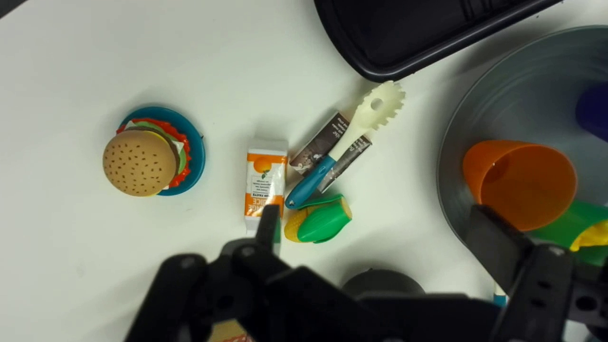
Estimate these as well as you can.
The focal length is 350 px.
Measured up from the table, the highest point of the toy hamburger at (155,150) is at 69 millimeters.
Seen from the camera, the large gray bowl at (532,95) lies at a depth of 347 millimeters.
